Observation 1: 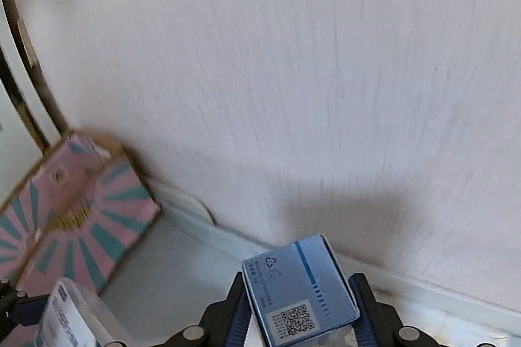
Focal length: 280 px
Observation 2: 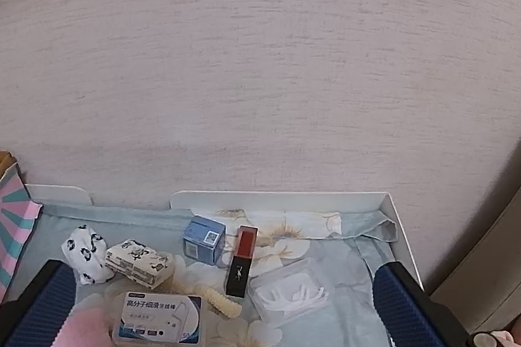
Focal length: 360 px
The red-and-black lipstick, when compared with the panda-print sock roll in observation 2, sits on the right.
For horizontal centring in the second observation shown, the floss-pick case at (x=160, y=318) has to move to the right.
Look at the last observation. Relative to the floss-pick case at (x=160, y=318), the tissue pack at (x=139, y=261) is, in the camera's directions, 27 millimetres left, 41 millimetres up and 48 millimetres forward.
